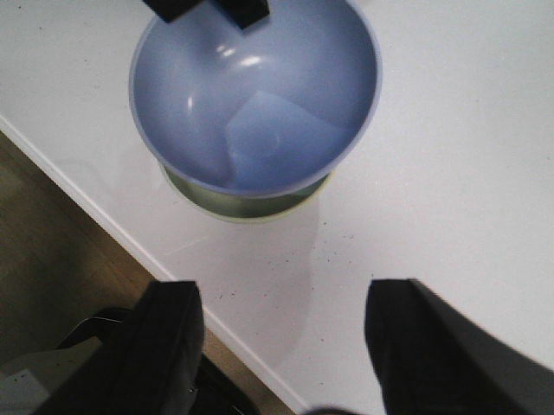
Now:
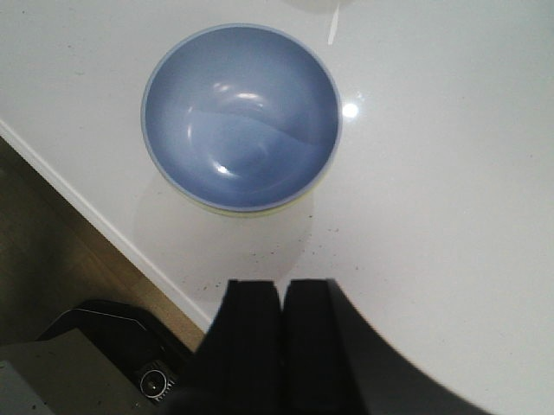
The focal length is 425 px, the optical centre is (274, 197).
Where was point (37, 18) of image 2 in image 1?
[54, 33]
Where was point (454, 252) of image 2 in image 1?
[472, 257]
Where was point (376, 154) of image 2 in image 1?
[389, 159]
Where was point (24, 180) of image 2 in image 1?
[43, 191]
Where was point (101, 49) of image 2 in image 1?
[116, 62]
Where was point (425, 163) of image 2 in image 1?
[440, 168]
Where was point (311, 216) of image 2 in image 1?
[325, 223]
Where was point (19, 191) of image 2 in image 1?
[38, 202]
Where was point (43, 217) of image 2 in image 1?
[62, 227]
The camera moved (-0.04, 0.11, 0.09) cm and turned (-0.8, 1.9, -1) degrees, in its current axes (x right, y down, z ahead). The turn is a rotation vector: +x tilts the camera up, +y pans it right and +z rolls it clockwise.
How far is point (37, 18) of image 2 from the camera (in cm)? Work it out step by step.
Same point in image 1: (54, 33)
Lens distortion: small
Corrected for the turn = (54, 33) rotated by (0.8, -1.9, 1) degrees = (38, 19)
Parallax in x = 38 - 37 = 1 px, too small to triangulate
Estimated depth ≈ 39.5 cm
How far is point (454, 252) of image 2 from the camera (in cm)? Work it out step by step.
Same point in image 1: (472, 257)
Lens distortion: small
Corrected for the turn = (472, 257) rotated by (0.8, -1.9, 1) degrees = (454, 253)
Parallax in y = 253 - 252 = 1 px, too small to triangulate
Estimated depth ≈ 33.2 cm
